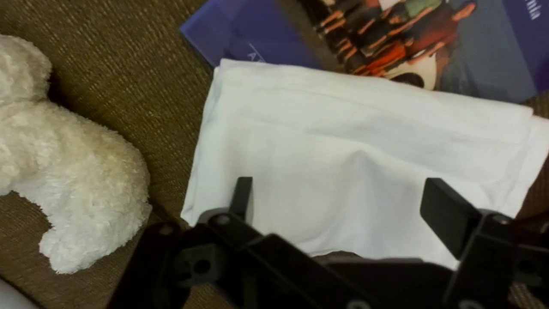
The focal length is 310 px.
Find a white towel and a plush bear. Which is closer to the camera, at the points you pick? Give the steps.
White towel: at (340, 138), depth ~ 17.6 cm
Plush bear: at (73, 168), depth ~ 20.4 cm
Compare the depths: 17.6 < 20.4
Closer to the camera: white towel
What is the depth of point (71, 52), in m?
0.20
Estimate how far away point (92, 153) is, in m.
0.21
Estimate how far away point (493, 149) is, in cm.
17.0
